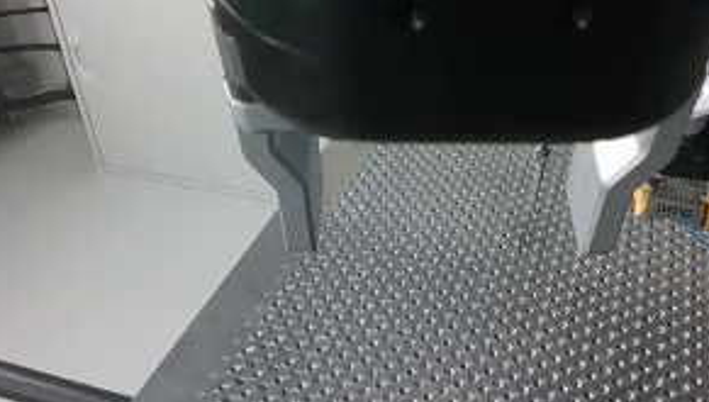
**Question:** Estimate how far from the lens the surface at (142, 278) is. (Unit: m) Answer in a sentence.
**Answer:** The surface at (142, 278) lies at roughly 1.762 metres from the camera.

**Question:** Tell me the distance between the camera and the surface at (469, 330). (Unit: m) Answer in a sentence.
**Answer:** In camera coordinates, the surface at (469, 330) has a depth of 0.642 metres.

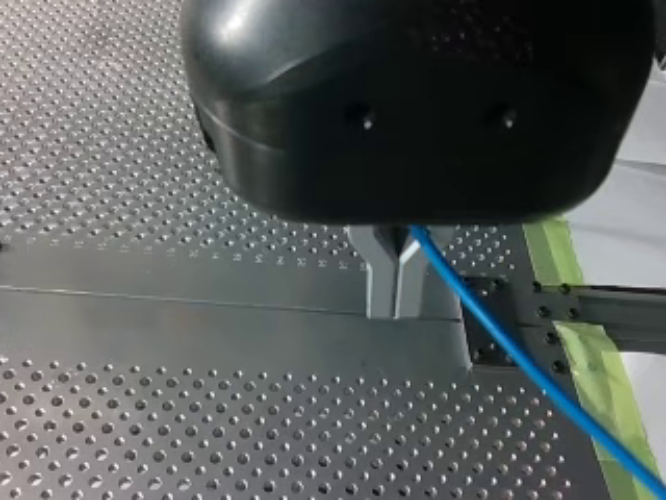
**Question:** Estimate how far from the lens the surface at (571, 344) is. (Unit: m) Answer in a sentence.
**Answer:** The surface at (571, 344) lies at roughly 0.577 metres from the camera.

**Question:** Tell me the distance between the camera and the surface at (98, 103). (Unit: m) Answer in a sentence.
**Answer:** In camera coordinates, the surface at (98, 103) has a depth of 0.706 metres.

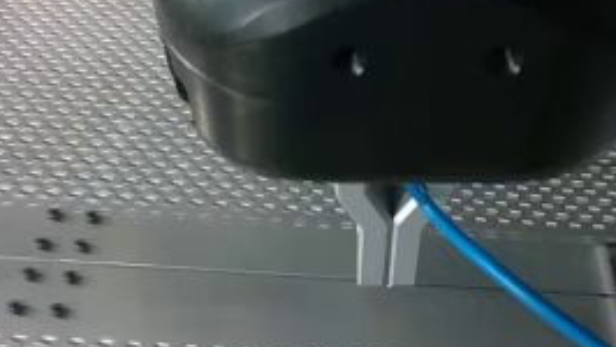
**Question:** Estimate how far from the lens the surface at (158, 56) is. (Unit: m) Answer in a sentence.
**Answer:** The surface at (158, 56) lies at roughly 0.733 metres from the camera.

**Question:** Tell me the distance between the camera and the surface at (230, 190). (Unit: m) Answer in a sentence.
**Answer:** In camera coordinates, the surface at (230, 190) has a depth of 0.605 metres.

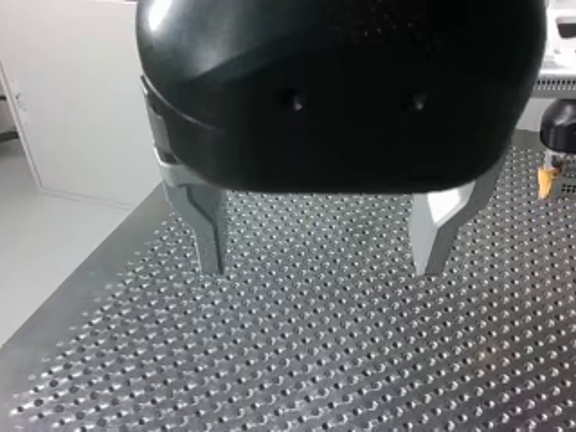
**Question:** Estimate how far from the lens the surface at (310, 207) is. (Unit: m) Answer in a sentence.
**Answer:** The surface at (310, 207) lies at roughly 0.677 metres from the camera.

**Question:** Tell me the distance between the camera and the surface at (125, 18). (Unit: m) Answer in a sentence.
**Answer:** In camera coordinates, the surface at (125, 18) has a depth of 1.476 metres.

